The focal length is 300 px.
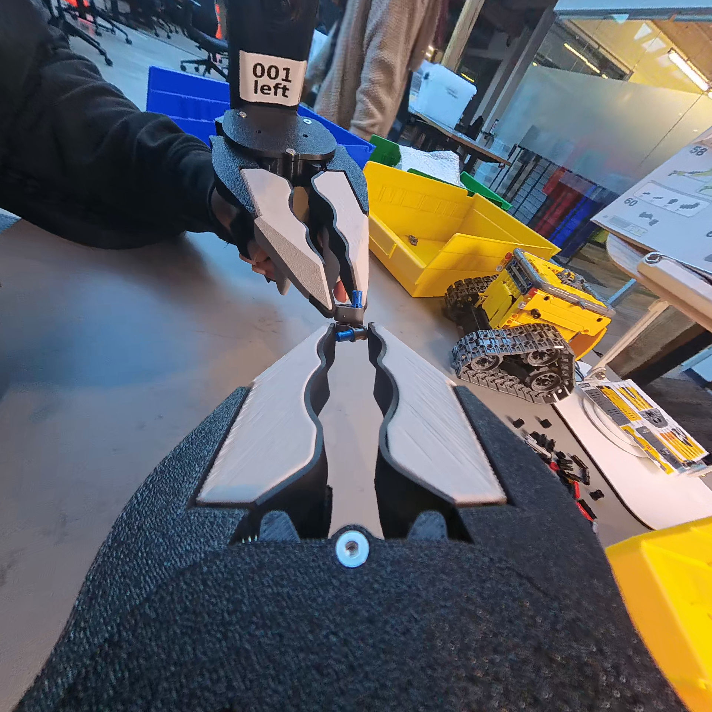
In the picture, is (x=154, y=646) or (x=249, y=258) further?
(x=249, y=258)

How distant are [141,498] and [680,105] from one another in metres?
5.225

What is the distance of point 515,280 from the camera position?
0.324m

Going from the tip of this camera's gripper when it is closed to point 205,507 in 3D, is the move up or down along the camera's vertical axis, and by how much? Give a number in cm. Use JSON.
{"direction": "down", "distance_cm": 4.6}

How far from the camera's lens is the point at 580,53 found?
4116 mm

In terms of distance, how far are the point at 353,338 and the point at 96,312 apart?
21.0cm

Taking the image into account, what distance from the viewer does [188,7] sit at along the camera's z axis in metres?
3.433

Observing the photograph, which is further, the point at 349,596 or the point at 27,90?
the point at 27,90

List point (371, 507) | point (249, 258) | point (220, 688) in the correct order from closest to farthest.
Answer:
point (220, 688)
point (371, 507)
point (249, 258)

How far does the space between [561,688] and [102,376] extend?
248mm

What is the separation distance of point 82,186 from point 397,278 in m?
0.343

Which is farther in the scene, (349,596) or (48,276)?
(48,276)

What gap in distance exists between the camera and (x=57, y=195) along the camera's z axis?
0.834 feet

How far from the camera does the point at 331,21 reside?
8.357ft

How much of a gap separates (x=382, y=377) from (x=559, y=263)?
16.636ft

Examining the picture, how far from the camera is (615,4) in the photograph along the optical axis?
11.071ft

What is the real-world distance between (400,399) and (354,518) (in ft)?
0.436

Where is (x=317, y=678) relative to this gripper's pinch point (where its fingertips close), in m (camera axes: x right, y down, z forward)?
(-0.005, 0.056, -0.114)

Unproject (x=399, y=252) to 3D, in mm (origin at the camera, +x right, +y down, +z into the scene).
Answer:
(58, -140, 403)

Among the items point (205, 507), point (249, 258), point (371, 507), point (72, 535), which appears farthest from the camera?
point (249, 258)

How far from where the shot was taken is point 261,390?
0.093m

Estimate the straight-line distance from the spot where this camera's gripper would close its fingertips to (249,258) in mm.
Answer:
118

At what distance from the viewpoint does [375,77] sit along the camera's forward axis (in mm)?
1168

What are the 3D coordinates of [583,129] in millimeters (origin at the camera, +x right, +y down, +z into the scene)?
(2977, -2957, 3908)

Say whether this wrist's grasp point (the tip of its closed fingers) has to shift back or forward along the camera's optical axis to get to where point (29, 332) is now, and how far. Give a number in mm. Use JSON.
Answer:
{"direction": "forward", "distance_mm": 44}

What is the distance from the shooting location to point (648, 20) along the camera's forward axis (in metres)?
3.393

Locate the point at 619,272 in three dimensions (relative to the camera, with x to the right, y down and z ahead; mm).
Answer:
(3811, -1210, 4321)
